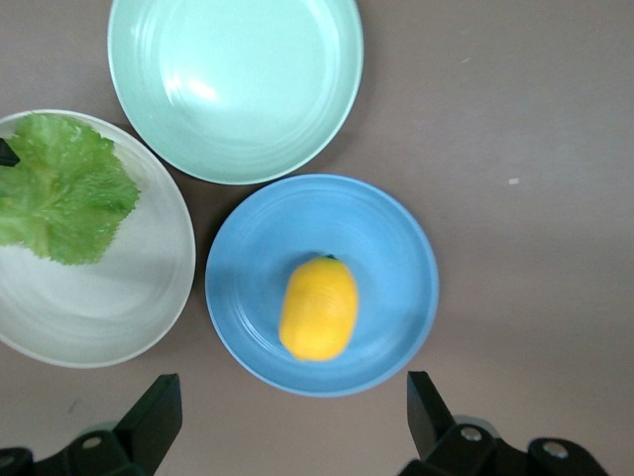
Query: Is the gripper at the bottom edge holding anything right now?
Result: No, its two black fingers are apart with nothing between them.
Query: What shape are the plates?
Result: They are round.
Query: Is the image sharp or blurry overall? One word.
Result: Sharp
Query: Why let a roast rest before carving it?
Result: Resting lets the juices settle back into the meat so less runs out when it's cut.
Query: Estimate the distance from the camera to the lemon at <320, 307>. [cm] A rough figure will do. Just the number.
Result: 30
